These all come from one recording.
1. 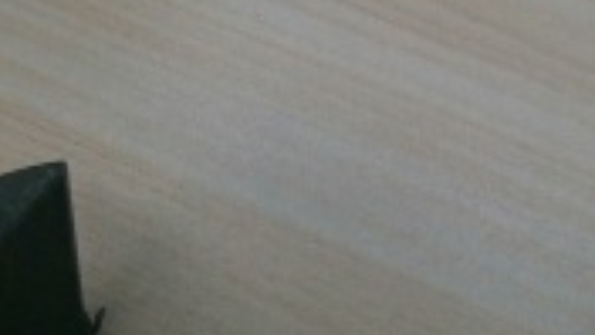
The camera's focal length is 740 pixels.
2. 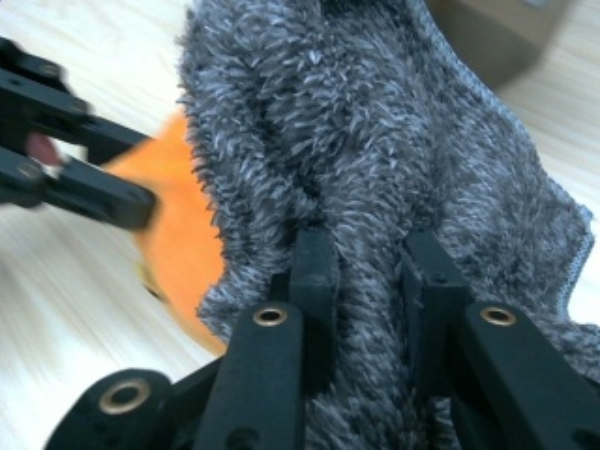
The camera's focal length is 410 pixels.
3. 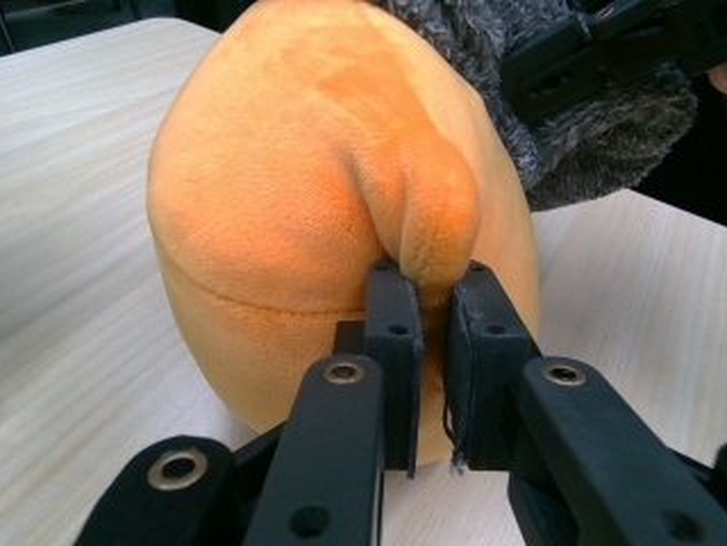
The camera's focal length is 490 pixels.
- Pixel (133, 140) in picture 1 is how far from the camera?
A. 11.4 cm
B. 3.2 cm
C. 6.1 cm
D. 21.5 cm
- A
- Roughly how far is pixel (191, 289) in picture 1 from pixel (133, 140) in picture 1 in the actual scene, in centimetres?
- 2.6 cm.
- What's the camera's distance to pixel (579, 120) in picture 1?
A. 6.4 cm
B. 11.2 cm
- B
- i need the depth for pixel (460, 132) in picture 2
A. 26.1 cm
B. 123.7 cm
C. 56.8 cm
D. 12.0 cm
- D
